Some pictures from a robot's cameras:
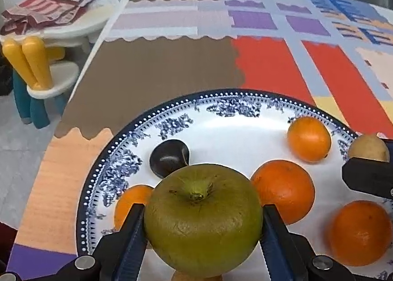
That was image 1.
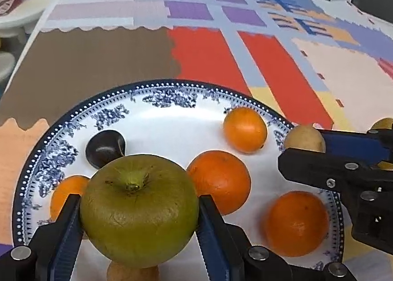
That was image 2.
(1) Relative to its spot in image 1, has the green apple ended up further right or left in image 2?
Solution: Left
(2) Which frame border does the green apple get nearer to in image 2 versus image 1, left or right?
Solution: Left
